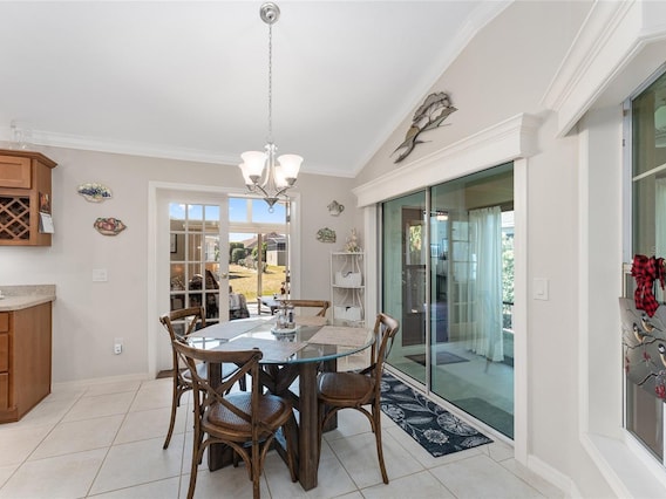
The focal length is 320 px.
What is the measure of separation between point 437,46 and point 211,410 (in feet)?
10.0

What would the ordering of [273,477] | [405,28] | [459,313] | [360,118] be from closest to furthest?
[273,477] < [405,28] < [459,313] < [360,118]

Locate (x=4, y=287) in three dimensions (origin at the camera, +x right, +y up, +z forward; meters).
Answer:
(-3.02, -0.35, 2.79)

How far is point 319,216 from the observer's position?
405 cm

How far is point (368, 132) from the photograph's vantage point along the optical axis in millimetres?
3609

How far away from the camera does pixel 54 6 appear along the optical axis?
6.41 ft

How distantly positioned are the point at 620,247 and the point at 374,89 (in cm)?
226

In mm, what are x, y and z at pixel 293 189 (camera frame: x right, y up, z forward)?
(-488, 739, 3888)

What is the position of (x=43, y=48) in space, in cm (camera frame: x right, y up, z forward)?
(-208, 145, 220)

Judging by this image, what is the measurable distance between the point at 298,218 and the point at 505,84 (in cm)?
244

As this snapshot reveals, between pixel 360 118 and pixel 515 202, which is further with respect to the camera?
pixel 360 118

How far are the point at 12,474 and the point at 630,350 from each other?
3.40 m

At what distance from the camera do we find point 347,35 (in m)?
2.41

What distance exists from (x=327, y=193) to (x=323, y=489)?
310 cm

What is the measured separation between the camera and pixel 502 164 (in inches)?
91.2

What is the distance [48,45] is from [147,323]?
250 centimetres

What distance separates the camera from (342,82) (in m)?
2.87

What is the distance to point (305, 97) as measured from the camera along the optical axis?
2992 mm

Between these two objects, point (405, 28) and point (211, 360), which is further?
point (405, 28)

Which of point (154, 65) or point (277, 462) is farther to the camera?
point (154, 65)

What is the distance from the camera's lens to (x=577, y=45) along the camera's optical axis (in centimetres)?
157

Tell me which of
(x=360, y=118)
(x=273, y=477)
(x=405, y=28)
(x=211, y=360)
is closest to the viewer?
(x=211, y=360)

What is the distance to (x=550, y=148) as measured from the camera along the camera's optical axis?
1944 millimetres
